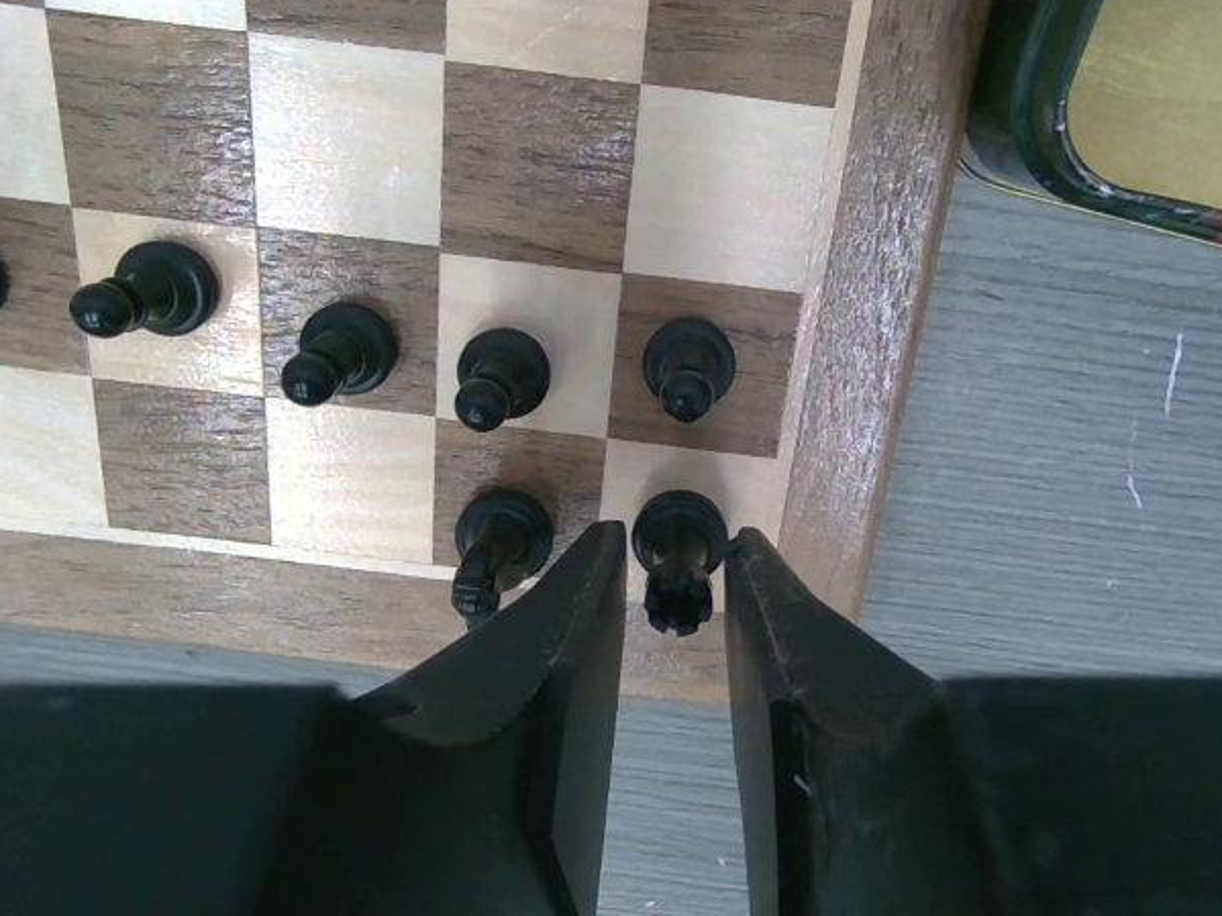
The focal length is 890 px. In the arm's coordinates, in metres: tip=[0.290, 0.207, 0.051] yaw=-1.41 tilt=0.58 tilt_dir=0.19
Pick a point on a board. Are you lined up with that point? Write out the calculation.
Board: pixel (478, 131)
Spot straight below the gripper: (669, 544)
Gap right in the picture ≈ -0.031 m
Gap up in the picture ≈ 0.066 m
Picture right, in the arm's axes = (cos(yaw), sin(yaw)) = (cos(-1.41), sin(-1.41)) = (0.160, -0.987)
Picture up, in the arm's axes = (-sin(yaw), cos(yaw)) = (0.987, 0.160)
Move = gap right × picture right + gap up × picture up = -0.031 × (0.160, -0.987) + 0.066 × (0.987, 0.160) = (0.060, 0.041) m
New position = tip + move = (0.290, 0.207) + (0.060, 0.041) = (0.350, 0.248) m
Distance to move = √(0.060² + 0.041²) = 0.073 m
Lined up (within 0.02 m)? 0.073 ≥ 0.02, so no
